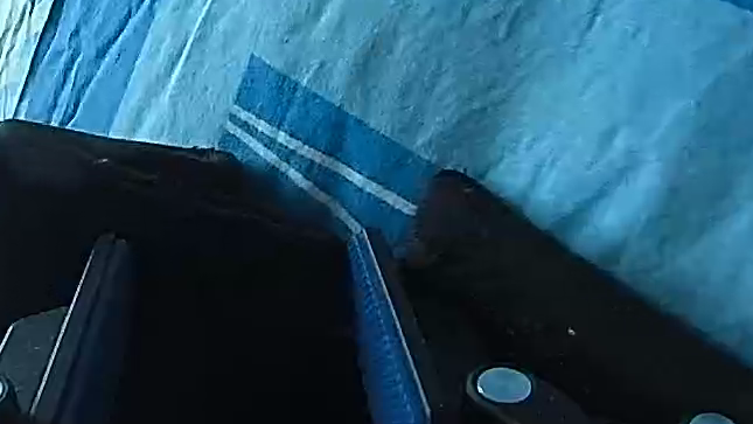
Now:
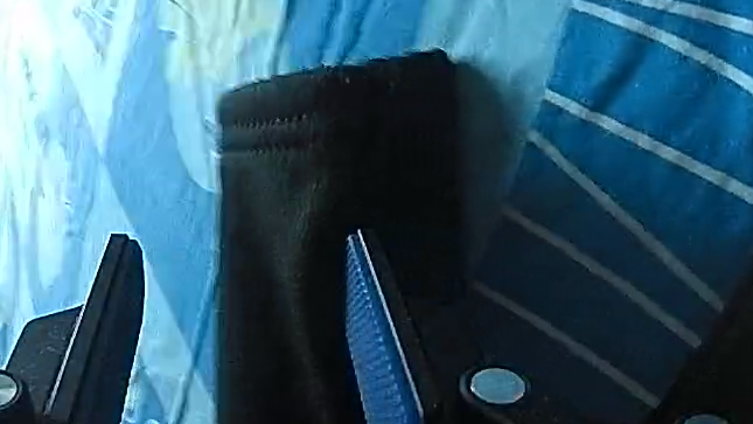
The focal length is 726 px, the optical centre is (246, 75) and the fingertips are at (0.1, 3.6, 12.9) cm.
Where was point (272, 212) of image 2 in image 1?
out of view
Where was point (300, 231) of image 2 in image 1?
[18, 268]
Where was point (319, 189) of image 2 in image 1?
[36, 235]
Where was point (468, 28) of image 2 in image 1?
[147, 124]
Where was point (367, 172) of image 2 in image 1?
[72, 229]
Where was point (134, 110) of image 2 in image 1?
out of view
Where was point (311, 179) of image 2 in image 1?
[31, 225]
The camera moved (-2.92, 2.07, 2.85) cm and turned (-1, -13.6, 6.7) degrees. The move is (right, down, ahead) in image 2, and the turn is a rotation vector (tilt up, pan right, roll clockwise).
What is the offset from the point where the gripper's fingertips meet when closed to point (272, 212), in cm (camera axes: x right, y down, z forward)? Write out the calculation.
In image 1: out of view, so can't triangulate
Depth by eye ≈ 16.5 cm
Right of the camera = (x - centre x) × depth / focal length = (272 - 246) × 16.5 / 726 = 0.6 cm
Down from the camera = (y - centre y) × depth / focal length = (212 - 75) × 16.5 / 726 = 3.1 cm
Offset = (right, down, depth) - fingertips = (0.6, 3.1, 16.5) - (0.1, 3.6, 12.9) = (0.5, -0.5, 3.6) cm
Between the fingers? no
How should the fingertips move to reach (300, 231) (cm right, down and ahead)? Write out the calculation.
In image 1: (18, 268)
Lens distortion: too large to triangulate
Depth by eye ≈ 15.4 cm
Right of the camera = (x - centre x) × depth / focal length = (300 - 246) × 15.4 / 726 = 1.1 cm
Down from the camera = (y - centre y) × depth / focal length = (231 - 75) × 15.4 / 726 = 3.3 cm
Offset = (right, down, depth) - fingertips = (1.1, 3.3, 15.4) - (0.1, 3.6, 12.9) = (1.0, -0.3, 2.5) cm
Between the fingers? no
